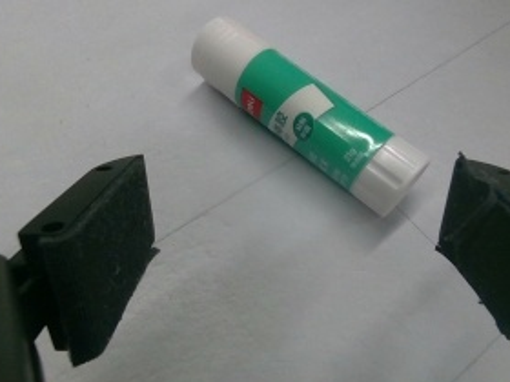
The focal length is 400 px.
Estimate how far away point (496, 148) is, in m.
0.158
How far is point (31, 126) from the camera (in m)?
0.155
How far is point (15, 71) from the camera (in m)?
0.167
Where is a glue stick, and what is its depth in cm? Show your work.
Position in the image: (374, 164)
Opposite edges: (283, 139), (324, 85)
Apparent span = √((324 − 283)² + (139 − 85)²) = 68 px
Physical span ≈ 2.3 cm
Distance from the camera = focal length × physical span / apparent span = 400 × 2.3 / 68 = 13.5 cm
